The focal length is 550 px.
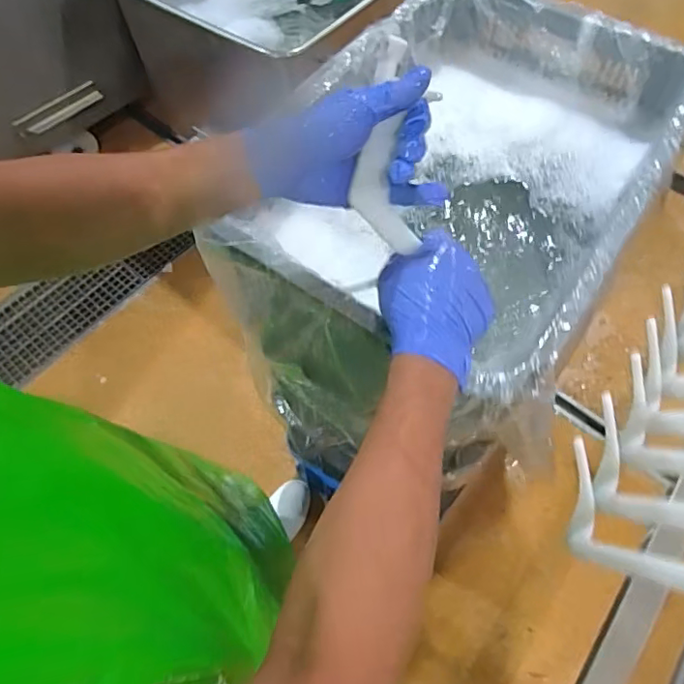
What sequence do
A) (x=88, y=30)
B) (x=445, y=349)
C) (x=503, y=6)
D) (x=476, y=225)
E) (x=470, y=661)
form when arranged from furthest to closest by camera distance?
(x=88, y=30) > (x=470, y=661) > (x=503, y=6) > (x=476, y=225) > (x=445, y=349)

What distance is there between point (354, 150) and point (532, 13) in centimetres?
49.4

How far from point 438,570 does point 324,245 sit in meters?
1.004

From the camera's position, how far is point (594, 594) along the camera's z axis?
4.145ft

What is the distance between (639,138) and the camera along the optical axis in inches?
26.71

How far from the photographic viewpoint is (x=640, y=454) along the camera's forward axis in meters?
0.416

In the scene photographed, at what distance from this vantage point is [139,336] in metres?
1.588

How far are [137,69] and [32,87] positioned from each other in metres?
0.357

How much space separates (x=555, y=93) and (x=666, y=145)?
0.775 ft

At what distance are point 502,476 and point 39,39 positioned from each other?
74.04 inches

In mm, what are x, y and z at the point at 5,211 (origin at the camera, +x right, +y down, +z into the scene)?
(-226, -88, 364)

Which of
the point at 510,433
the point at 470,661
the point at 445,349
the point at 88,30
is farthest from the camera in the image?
the point at 88,30

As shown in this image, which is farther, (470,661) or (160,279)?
(160,279)

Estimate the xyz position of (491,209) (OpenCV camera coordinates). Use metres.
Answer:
(0.178, -0.158, 0.641)

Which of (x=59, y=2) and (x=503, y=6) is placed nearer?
(x=503, y=6)

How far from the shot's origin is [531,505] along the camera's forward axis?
4.575 ft

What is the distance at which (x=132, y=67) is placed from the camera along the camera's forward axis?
68.79 inches

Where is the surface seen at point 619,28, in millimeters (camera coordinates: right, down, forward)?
(343, -387, 646)

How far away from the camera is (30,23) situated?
1596 millimetres

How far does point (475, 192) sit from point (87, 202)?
0.451 metres

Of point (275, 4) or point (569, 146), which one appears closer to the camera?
point (569, 146)

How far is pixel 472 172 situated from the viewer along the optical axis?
0.675m

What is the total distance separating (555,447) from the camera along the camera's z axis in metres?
1.426
